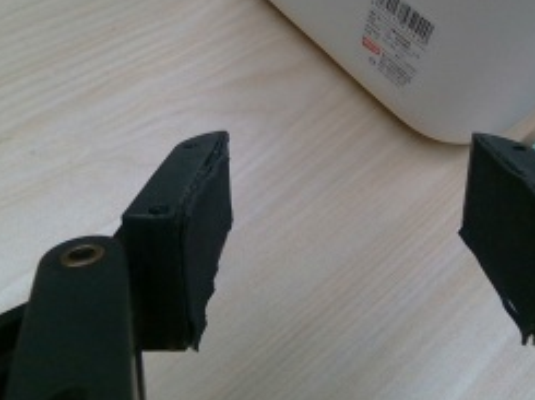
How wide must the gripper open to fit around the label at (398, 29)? 0.025 m.
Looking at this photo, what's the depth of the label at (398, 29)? 0.167 m.
